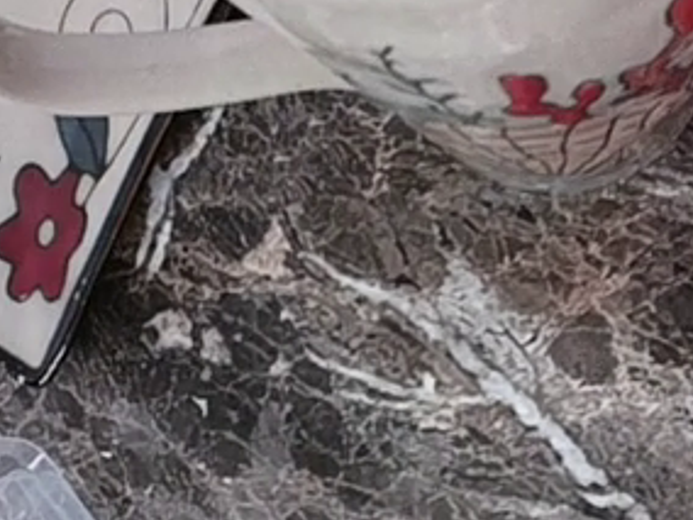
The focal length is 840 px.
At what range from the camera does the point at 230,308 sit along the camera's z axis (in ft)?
0.728

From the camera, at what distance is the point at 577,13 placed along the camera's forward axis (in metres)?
0.076

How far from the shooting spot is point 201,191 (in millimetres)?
229

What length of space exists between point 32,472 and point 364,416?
0.100 metres

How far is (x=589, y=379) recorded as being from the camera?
190 millimetres

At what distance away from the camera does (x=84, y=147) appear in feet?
0.752

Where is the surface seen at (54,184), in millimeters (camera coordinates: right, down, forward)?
(-84, -23, 233)

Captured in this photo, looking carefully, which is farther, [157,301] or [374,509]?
[157,301]

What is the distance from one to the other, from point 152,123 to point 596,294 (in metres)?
0.120

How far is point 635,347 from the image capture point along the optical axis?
18.7 centimetres

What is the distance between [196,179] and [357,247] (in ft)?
0.169

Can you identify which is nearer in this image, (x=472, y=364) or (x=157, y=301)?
(x=472, y=364)

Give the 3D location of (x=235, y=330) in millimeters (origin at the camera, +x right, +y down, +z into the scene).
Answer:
(-30, 19, 221)

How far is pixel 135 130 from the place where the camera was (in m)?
0.217

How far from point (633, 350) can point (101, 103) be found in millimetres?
129

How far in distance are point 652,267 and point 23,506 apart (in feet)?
0.622

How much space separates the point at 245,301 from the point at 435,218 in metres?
0.055

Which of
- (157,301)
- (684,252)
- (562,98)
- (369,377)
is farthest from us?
(157,301)

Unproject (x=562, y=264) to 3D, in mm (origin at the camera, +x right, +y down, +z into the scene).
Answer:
(51, 1, 195)

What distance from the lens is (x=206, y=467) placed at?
0.220m

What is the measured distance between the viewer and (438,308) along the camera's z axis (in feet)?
0.668

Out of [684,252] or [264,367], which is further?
[264,367]

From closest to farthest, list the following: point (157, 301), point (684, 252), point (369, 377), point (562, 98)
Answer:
point (562, 98) → point (684, 252) → point (369, 377) → point (157, 301)
